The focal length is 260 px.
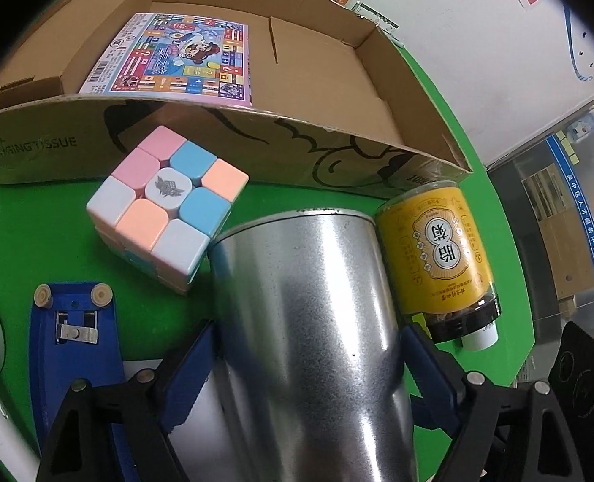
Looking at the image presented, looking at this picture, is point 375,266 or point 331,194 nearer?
point 375,266

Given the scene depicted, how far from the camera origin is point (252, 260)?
0.095 meters

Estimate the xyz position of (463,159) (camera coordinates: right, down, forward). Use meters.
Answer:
(0.171, -0.086, 0.220)

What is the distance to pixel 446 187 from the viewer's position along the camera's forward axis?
15.8 centimetres

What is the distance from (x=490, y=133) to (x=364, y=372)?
2.067 m

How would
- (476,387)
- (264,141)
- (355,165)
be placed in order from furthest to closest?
1. (355,165)
2. (264,141)
3. (476,387)

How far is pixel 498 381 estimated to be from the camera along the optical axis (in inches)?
10.64

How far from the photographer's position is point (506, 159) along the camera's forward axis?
5.468 ft

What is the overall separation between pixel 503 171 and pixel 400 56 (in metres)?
2.288

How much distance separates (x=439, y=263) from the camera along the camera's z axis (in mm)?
152

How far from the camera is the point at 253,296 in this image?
93 millimetres

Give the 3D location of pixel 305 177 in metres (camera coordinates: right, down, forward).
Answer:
(0.006, -0.045, 0.183)

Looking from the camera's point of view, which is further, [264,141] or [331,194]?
[331,194]

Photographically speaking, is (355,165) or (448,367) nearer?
(448,367)

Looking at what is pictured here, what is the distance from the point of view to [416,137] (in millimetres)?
272

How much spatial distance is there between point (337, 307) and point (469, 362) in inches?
11.25

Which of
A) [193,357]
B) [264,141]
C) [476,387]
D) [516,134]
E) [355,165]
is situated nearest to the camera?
[476,387]

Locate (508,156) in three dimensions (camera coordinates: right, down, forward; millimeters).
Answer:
(1840, -764, 1634)

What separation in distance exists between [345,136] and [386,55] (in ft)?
0.958

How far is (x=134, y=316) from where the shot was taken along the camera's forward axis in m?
0.122

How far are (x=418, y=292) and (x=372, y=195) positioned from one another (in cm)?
10.0

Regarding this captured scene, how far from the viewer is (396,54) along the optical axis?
287 mm
